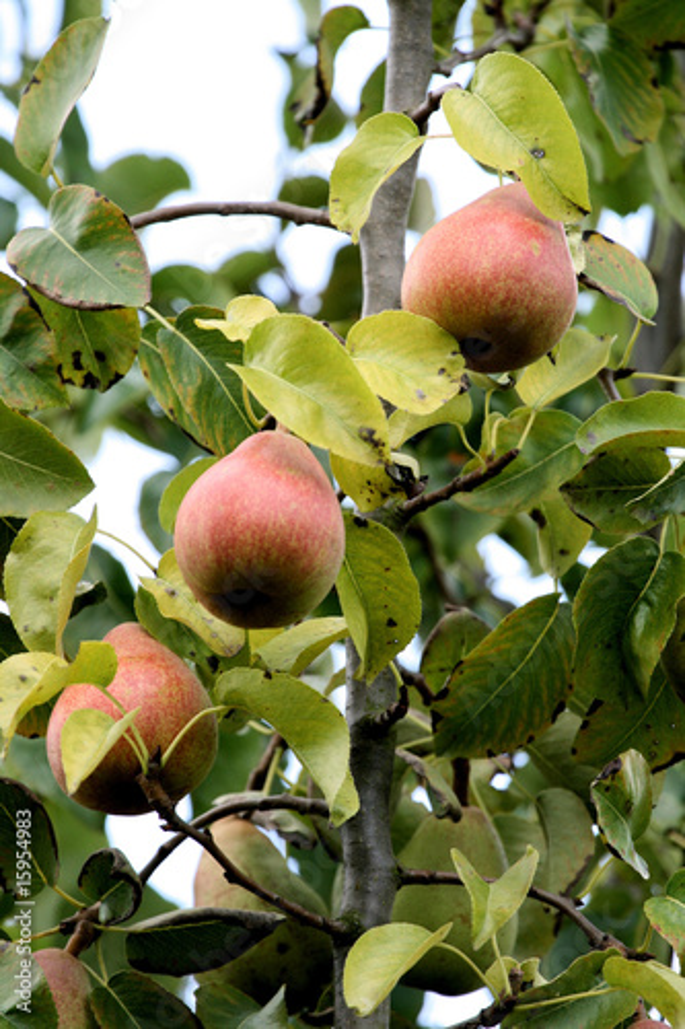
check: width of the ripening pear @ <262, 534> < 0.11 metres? Yep
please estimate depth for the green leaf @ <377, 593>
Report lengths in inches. 32.5 inches
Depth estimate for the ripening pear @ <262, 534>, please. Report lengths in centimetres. 73.5 centimetres
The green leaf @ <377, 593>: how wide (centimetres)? 3.4 centimetres
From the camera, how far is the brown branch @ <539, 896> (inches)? 34.5 inches
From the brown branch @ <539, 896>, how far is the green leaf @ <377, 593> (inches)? 6.6 inches
